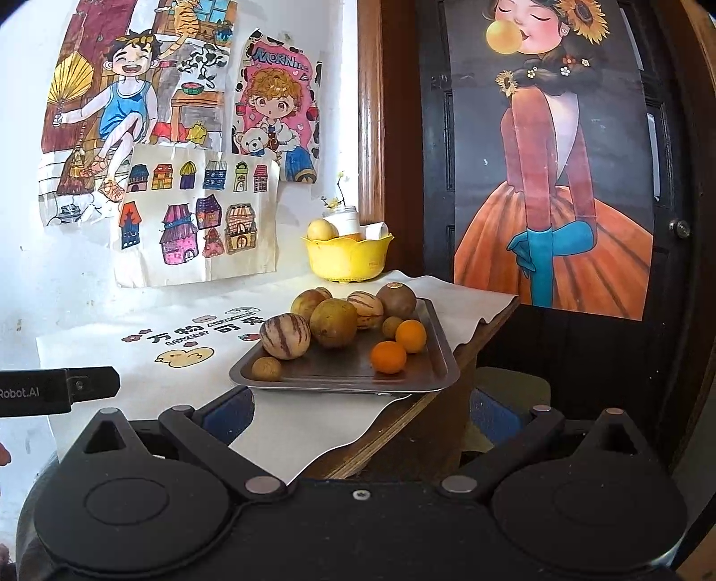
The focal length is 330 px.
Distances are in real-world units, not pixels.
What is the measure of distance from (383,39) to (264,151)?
475 millimetres

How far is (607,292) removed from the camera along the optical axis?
2.437 ft

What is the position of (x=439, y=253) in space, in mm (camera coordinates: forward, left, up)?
(991, -237, 166)

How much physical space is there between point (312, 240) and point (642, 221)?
867 mm

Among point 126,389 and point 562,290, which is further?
point 562,290

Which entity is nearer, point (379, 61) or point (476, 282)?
point (379, 61)

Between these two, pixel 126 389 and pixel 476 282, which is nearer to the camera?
pixel 126 389

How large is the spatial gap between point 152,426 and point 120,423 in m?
0.010

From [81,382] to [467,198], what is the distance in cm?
96.7

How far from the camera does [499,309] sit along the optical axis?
529mm

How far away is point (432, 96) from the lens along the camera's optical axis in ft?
2.836

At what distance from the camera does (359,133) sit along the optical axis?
0.791 meters

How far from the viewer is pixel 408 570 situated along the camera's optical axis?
0.036m

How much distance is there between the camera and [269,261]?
28.84 inches

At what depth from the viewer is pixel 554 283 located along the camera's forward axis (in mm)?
824

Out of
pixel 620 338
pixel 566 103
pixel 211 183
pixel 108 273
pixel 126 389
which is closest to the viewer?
pixel 126 389

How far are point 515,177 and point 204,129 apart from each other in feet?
2.579

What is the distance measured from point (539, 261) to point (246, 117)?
0.826 metres

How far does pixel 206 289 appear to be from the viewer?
2.007ft

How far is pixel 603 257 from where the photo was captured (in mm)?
730

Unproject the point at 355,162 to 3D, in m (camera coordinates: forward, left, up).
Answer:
(0.824, 0.018, 0.385)

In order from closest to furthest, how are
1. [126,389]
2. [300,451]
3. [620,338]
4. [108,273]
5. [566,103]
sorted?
[300,451] → [126,389] → [108,273] → [566,103] → [620,338]

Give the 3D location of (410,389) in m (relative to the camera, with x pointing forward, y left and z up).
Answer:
(0.257, -0.038, -0.064)
